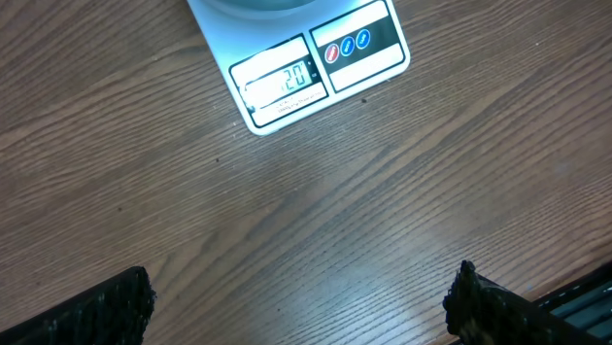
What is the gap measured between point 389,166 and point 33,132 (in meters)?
0.320

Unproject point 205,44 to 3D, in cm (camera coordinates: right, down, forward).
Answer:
(-8.8, -11.3, 27.7)

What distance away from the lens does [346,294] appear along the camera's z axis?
0.990 ft

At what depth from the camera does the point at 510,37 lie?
0.942ft

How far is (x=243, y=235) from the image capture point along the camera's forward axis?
0.293 meters

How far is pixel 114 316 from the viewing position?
0.078 metres

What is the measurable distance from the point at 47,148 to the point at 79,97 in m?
0.054

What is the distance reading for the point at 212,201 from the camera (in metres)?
0.289

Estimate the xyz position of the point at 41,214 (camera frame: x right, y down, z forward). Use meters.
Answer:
(-0.240, 0.038, 0.283)

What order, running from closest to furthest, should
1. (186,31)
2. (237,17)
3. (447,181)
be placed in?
(237,17) → (186,31) → (447,181)

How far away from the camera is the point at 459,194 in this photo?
29.8cm

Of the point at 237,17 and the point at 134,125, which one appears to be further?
the point at 134,125

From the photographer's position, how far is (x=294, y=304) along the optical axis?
0.986ft

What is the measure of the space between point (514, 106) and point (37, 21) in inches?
16.99

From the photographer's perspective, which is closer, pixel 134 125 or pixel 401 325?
pixel 134 125

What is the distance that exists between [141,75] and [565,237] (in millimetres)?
429

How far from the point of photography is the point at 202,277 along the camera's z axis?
29.4 cm

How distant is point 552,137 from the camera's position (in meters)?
0.297

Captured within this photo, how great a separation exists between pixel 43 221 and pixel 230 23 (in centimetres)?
24.4

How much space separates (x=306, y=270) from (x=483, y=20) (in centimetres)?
28.2

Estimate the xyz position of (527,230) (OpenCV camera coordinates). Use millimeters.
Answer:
(216, 57, 304)

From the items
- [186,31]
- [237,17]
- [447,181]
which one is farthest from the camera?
[447,181]

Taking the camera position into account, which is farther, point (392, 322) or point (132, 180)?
point (392, 322)
